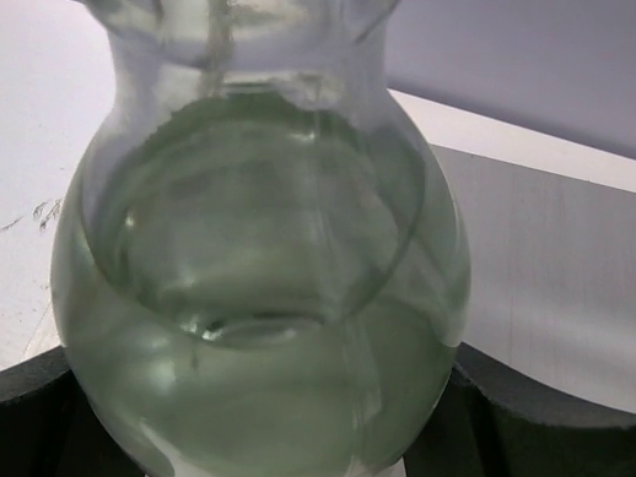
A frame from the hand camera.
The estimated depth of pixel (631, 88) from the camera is 12in.
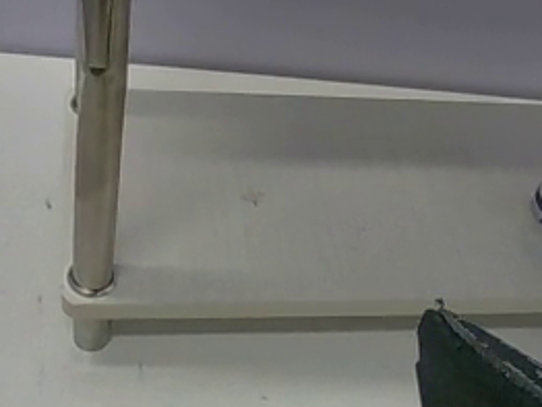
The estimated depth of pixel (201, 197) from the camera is 22in.
